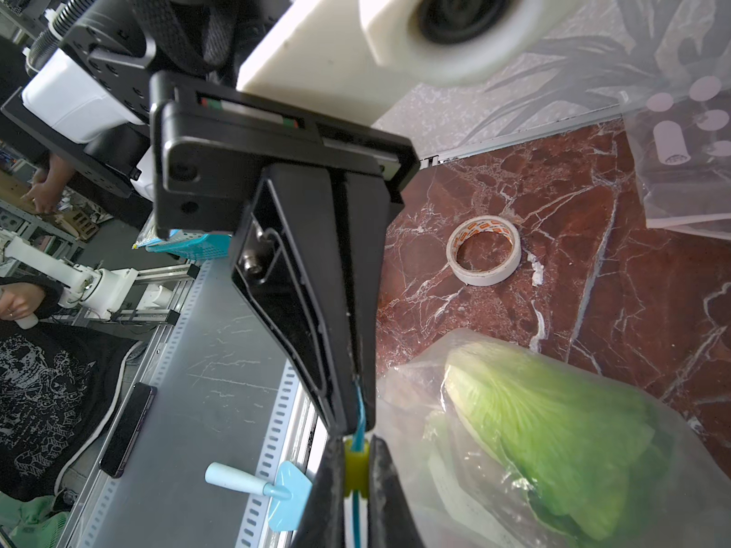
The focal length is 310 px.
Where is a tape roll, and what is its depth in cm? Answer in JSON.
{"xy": [486, 223], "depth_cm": 43.6}
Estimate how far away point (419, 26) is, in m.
0.068
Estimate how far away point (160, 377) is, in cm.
67.3
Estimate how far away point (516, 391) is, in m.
0.251
